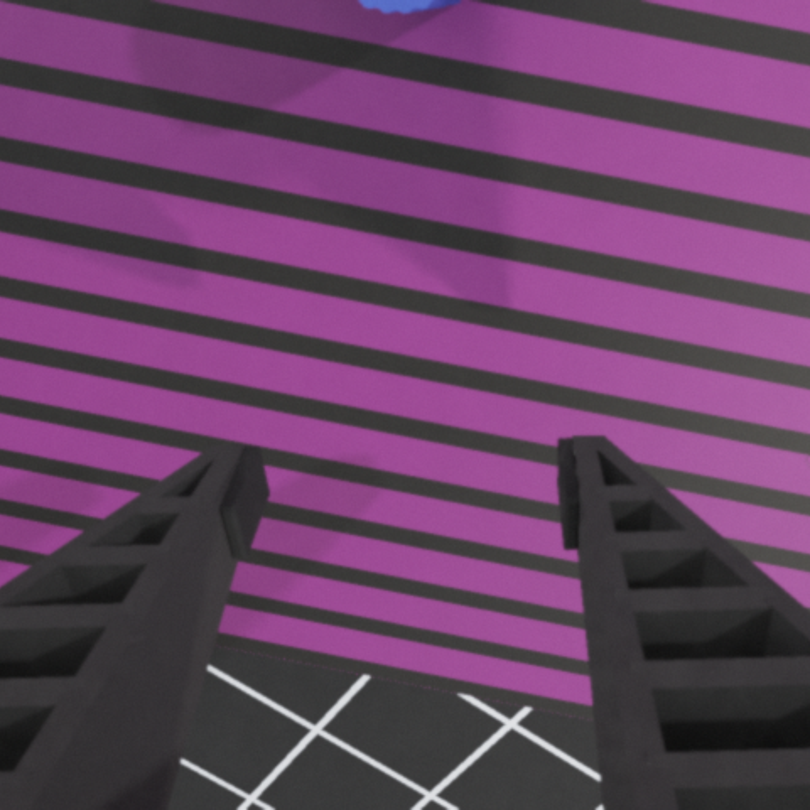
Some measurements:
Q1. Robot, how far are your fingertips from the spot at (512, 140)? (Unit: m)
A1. 0.054 metres

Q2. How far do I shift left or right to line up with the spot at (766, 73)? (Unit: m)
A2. 0.054 metres right

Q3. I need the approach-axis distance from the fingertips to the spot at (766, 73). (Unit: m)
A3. 0.032 metres

